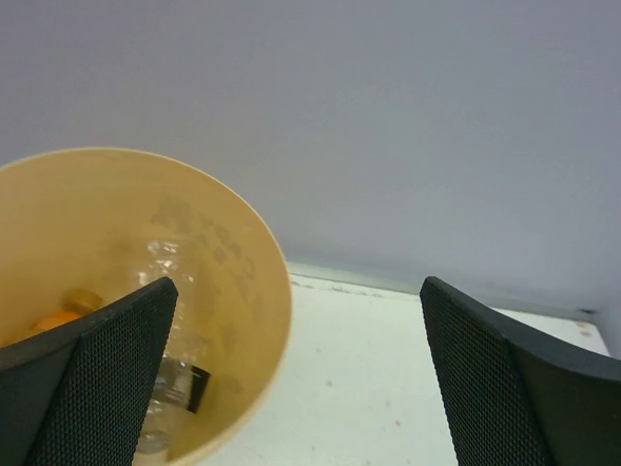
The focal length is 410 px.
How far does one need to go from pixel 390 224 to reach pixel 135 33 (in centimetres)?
39.0

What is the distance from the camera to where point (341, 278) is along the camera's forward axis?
656 millimetres

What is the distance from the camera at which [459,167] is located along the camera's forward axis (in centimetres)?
51.1

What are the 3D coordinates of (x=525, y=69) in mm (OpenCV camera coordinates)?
(218, -166, 411)

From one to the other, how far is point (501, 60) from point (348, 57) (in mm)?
153

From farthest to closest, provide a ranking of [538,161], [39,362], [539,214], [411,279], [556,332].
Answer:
[556,332] → [411,279] → [539,214] → [538,161] → [39,362]

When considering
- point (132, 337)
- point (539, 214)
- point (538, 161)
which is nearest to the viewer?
point (132, 337)

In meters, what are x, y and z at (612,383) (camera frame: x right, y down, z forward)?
(0.041, 0.021, 0.055)

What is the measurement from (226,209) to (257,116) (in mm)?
138

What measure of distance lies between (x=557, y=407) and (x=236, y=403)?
317 mm

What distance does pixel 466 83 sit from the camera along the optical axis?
1.380ft

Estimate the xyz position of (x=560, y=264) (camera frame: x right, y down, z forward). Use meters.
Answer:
(0.435, 0.054, 0.704)

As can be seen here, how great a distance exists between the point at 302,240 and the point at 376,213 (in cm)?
11.9

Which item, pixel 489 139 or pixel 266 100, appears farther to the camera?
pixel 489 139

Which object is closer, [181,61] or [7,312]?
[7,312]

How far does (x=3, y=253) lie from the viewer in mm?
293

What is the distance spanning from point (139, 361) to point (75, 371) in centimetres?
3.3

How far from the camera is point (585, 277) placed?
746 millimetres

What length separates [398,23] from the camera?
0.370 metres

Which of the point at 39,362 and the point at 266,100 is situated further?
the point at 266,100

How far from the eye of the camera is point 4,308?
1.025 ft

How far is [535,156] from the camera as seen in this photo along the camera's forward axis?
0.503 meters

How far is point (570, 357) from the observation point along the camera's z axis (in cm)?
7.6
